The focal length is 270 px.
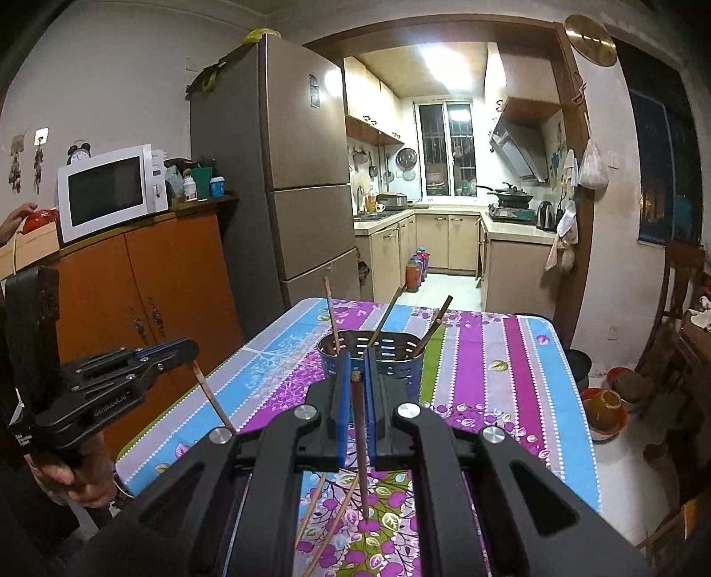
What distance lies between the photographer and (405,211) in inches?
116.60

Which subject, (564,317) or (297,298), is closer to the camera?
(297,298)

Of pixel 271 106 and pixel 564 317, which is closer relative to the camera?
pixel 271 106

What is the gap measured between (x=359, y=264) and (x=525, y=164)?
1718mm

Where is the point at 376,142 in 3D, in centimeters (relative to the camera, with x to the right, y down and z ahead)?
(22.9, -183.9, 295.6)

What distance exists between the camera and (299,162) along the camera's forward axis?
0.991m

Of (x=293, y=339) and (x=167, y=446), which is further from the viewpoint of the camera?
(x=293, y=339)

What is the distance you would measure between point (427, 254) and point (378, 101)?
181.1 centimetres

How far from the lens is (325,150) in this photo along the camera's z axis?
3.696 feet

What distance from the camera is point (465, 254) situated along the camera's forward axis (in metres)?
3.029

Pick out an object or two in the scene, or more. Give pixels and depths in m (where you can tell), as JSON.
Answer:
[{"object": "orange cabinet", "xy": [147, 284], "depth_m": 0.716}, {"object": "fridge", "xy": [285, 178], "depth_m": 0.940}, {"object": "microwave", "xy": [111, 191]}, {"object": "dark chopstick", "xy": [361, 448]}]

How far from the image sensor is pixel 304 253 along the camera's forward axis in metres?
1.102

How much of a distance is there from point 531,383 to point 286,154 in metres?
1.054

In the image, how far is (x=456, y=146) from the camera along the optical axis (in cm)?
307.7

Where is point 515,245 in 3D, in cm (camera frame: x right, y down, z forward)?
(97.3, -29.3, 145.9)

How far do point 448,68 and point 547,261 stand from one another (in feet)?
7.018

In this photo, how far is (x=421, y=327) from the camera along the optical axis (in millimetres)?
680

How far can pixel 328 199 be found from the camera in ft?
3.953
